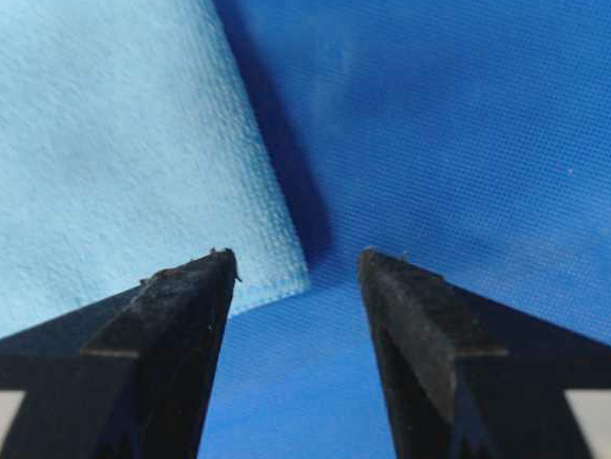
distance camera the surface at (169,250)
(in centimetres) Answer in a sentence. From the viewpoint of this photo, the surface at (169,250) is 20.2 cm away.
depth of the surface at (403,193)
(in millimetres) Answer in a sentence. The depth of the surface at (403,193) is 201 mm.
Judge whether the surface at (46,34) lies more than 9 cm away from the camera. yes
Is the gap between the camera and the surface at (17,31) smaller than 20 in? yes
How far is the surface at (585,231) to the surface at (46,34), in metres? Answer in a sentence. As the crow flies, the surface at (585,231) to the surface at (46,34) is 0.165 m.
